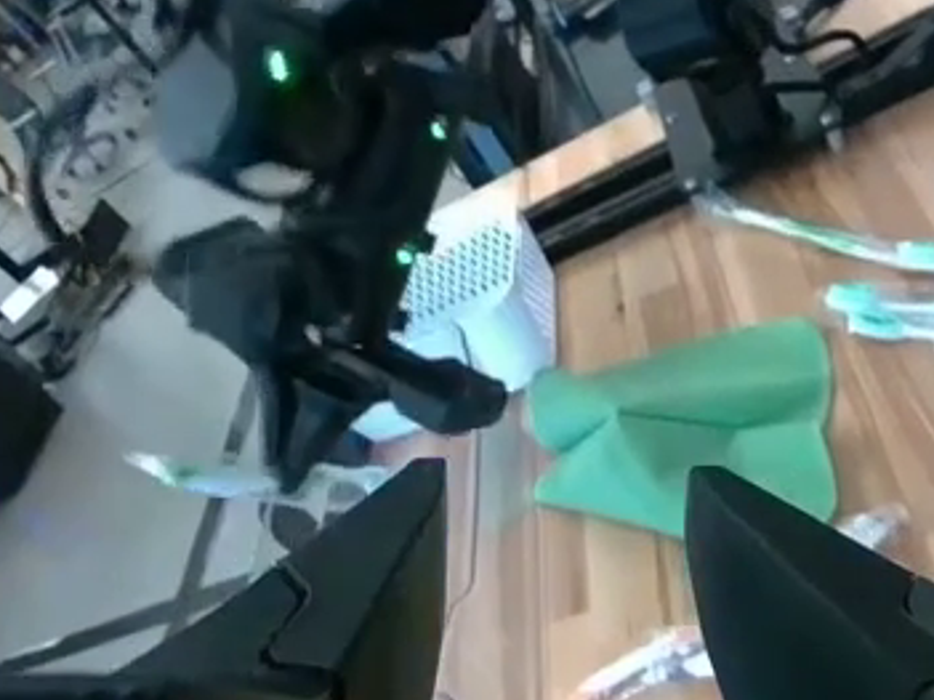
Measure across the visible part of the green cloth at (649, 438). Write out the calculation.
Real size ≈ 17.6 cm
Edges: (549, 451), (826, 417)
Size in pixels = sqrt((826 - 549)^2 + (451 - 417)^2) = 279 px
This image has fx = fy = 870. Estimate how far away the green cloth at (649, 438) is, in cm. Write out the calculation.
Depth = focal length * real size / size in pixels = 870 * 17.6 / 279 = 54.9 cm
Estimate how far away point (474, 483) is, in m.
0.607
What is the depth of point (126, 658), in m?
2.200
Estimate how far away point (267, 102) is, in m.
0.327
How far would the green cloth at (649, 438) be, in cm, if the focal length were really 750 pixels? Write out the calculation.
Depth = focal length * real size / size in pixels = 750 * 17.6 / 279 = 47.3 cm
